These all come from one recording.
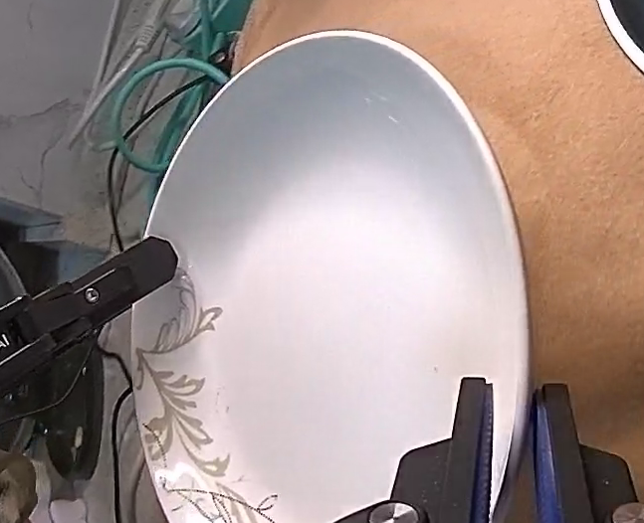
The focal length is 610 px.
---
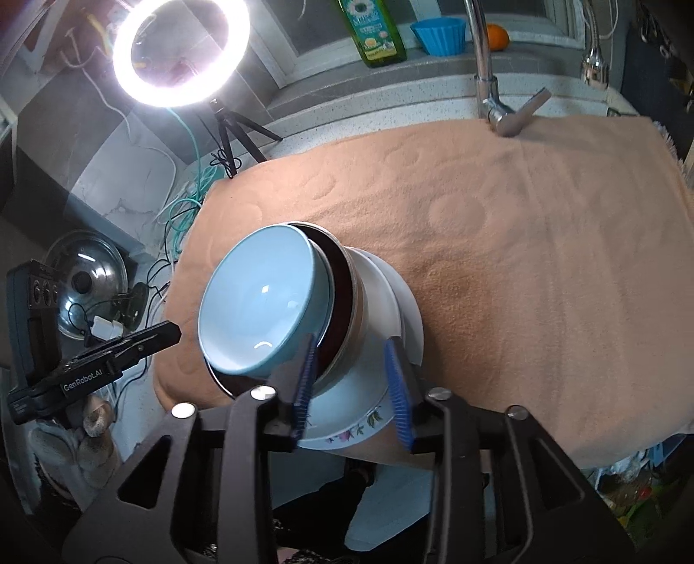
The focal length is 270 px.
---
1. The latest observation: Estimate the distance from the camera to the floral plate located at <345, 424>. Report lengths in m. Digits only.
0.173
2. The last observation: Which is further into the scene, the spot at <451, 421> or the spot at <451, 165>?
spot at <451, 165>
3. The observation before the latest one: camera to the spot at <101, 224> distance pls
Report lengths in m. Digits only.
0.517
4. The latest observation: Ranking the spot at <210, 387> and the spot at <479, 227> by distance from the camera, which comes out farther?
spot at <210, 387>
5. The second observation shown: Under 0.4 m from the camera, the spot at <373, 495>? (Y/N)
N
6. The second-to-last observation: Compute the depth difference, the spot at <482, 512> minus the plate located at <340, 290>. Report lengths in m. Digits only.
-0.097
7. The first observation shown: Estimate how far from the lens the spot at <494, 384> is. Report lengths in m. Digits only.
0.123
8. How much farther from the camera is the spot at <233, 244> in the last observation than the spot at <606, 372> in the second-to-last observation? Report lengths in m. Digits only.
0.235
